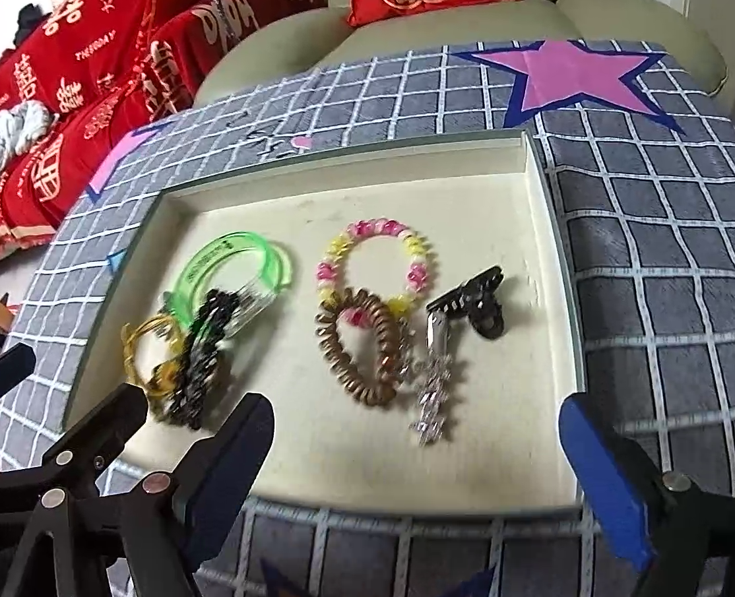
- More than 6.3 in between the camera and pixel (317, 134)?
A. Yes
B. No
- A. Yes
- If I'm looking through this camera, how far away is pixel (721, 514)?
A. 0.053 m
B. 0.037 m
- A. 0.053 m
